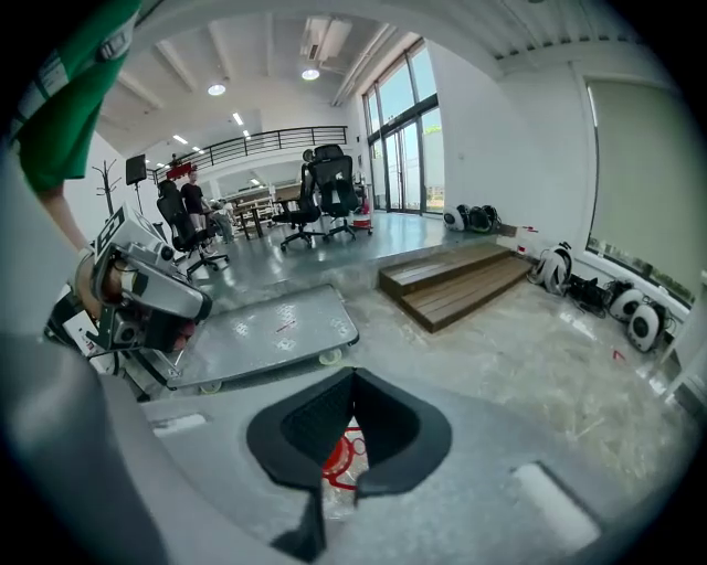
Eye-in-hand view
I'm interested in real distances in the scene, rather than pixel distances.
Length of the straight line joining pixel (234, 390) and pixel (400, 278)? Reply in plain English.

It's about 1.3 m.

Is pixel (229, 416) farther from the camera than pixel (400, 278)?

No

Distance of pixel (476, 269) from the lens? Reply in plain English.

1.4 m, roughly.

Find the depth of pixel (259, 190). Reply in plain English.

Its depth is about 5.6 m.

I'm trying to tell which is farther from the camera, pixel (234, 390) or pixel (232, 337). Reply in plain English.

My answer is pixel (232, 337).

